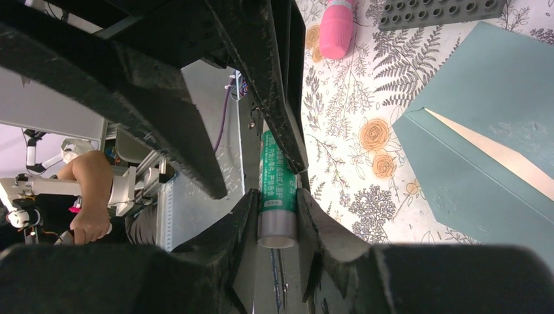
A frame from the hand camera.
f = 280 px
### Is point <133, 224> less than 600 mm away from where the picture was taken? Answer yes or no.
no

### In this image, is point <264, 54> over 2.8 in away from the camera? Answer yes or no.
yes

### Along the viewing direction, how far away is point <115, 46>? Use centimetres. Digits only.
11.0

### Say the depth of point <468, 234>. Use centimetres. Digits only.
25.2

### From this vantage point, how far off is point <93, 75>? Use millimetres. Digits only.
98

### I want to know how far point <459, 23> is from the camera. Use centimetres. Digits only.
28.9

